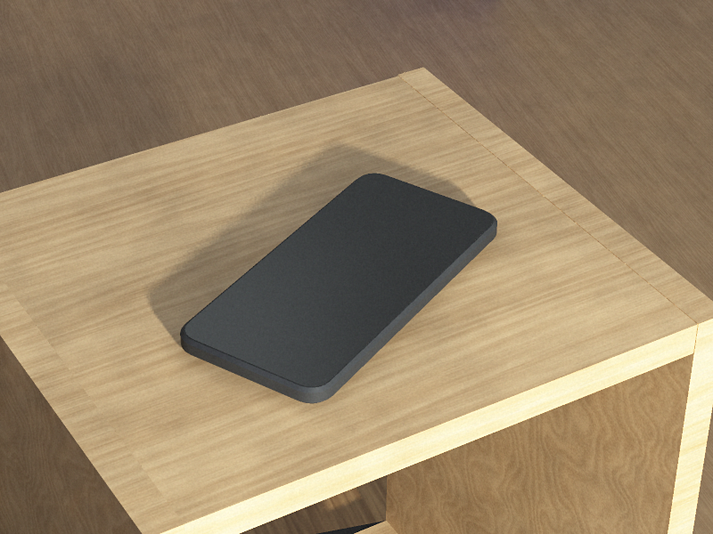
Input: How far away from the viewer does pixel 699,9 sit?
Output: I'd estimate 313cm.
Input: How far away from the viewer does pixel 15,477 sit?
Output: I'd estimate 82cm.
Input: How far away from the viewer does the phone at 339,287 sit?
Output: I'd estimate 78cm.
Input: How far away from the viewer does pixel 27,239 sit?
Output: I'd estimate 82cm.
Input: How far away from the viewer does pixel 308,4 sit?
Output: I'd estimate 313cm.
